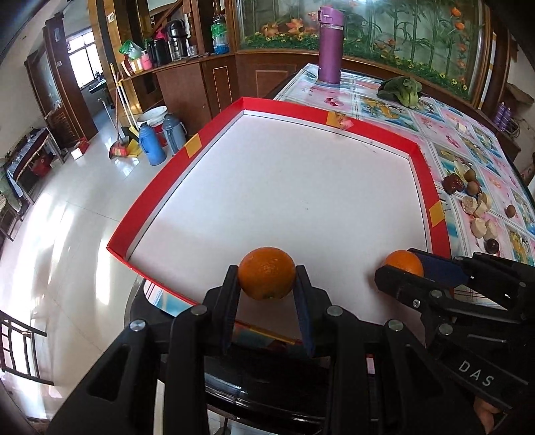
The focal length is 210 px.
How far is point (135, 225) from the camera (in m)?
0.148
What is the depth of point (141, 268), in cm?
14.2
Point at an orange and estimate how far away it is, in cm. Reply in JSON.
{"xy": [266, 272], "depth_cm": 10.2}
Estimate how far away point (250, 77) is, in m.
1.182
